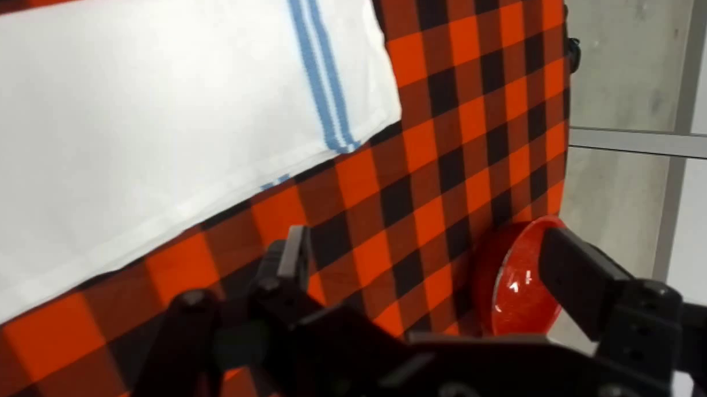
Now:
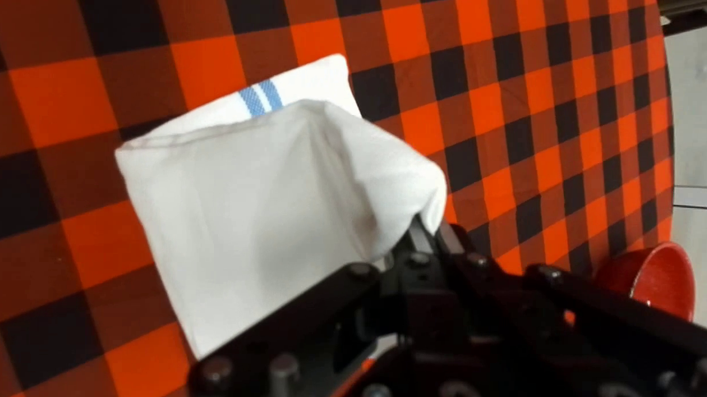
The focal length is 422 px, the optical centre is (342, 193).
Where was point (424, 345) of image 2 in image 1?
on the gripper
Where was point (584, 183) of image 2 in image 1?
[464, 157]
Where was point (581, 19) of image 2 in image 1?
out of view
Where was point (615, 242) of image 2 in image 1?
[499, 213]
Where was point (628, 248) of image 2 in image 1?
[512, 219]
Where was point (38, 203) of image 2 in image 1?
out of view
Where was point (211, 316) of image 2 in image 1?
out of view
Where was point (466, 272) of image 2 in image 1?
on the gripper
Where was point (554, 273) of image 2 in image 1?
on the gripper
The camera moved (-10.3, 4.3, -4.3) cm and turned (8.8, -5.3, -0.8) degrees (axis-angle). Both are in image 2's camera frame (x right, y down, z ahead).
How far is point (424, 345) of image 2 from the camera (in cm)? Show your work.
Match in image 1: it moves with the camera, so can't triangulate
Depth ≈ 8.7 cm
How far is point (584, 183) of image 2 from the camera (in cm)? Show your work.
Match in image 1: (464, 157)
Lens distortion: small
Without the rotation = (464, 157) rotated by (-8.8, 5.3, 0.8) degrees = (508, 224)
Parallax in x = 508 − 584 = -76 px
Pixels from centre = 508 − 342 = 166 px
Depth = (focal length × move right − pixels from centre × move ahead) / parallax = (422 × (-10.3) − 166 × (-4.3)) / (-76) = (-4346.6 − (-713.8)) / (-76) = -3632.8 / (-76) = 47.8 cm
